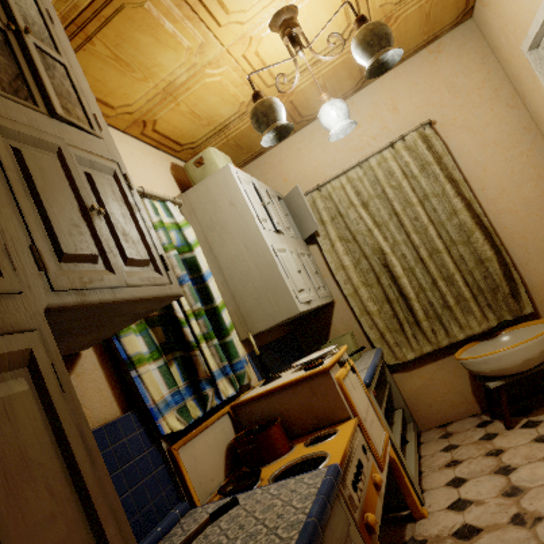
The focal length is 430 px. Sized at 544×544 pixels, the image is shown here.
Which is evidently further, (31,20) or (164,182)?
(164,182)

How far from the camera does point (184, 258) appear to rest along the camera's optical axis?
2617 millimetres

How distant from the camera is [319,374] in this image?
7.00 feet

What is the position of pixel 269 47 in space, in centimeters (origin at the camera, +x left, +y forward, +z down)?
(4, 282, -139)

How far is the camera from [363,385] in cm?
257

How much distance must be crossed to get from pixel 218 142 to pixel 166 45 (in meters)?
1.29

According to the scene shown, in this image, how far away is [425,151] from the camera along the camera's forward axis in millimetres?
3725

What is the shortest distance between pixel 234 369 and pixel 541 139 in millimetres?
2988

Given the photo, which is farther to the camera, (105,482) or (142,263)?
(142,263)

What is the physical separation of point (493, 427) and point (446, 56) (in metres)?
2.97

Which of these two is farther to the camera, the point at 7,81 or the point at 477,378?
the point at 477,378

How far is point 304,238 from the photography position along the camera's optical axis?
405cm

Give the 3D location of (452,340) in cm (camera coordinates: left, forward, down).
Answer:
(-146, 371, 58)

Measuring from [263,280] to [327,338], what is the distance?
4.78 ft

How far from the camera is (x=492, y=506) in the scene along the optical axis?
2337mm

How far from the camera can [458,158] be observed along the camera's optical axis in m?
3.80

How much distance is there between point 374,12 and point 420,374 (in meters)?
2.79

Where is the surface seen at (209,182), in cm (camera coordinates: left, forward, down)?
(45, 300, -61)

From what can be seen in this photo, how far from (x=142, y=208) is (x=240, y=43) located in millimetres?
1637

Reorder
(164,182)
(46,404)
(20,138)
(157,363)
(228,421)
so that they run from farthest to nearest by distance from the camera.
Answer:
1. (164,182)
2. (228,421)
3. (157,363)
4. (20,138)
5. (46,404)

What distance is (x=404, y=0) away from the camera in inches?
122

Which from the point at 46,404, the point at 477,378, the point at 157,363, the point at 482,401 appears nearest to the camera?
the point at 46,404

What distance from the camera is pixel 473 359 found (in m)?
3.21
